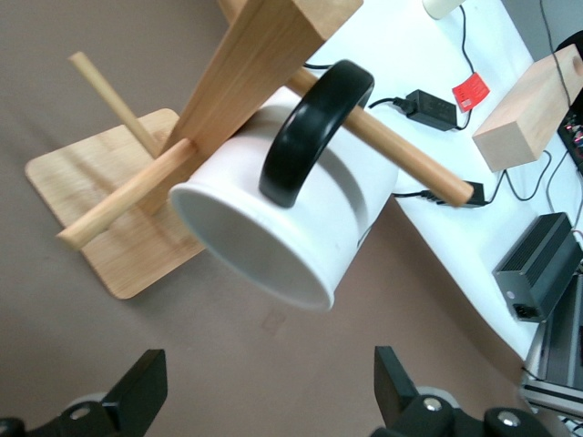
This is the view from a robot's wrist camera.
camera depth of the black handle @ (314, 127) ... 0.12 meters.
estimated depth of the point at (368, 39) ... 0.61 meters.
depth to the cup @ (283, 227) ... 0.14 meters.
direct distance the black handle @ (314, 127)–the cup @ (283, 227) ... 0.04 meters.
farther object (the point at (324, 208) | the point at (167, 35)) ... The point at (167, 35).
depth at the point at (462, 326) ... 0.62 meters.
